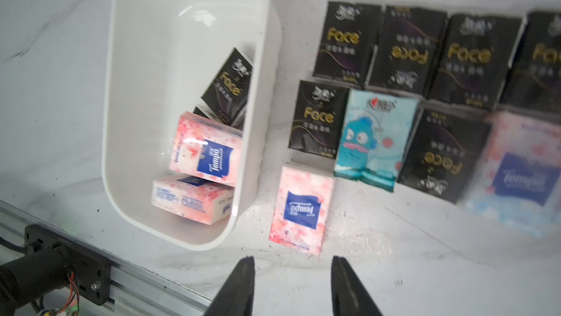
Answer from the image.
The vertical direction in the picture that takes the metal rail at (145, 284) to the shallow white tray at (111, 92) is up.
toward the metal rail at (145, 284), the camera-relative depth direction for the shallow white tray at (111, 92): farther
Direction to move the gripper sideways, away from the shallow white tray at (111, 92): right.
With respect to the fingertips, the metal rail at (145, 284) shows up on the left side of the frame.
